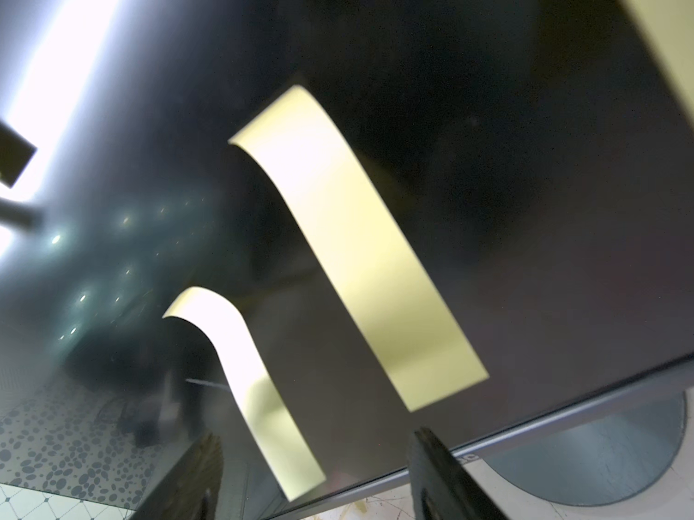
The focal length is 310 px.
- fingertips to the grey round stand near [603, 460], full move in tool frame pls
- Right 243 millimetres, then down 159 millimetres, then forward 106 millimetres.
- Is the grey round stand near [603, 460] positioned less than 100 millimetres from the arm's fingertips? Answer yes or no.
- No.
